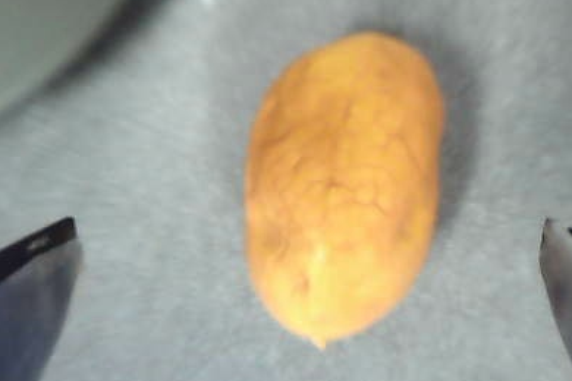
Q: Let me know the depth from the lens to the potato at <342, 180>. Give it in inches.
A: 7.0 inches
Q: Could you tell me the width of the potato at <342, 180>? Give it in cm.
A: 5.6 centimetres
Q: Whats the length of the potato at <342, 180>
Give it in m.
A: 0.088 metres
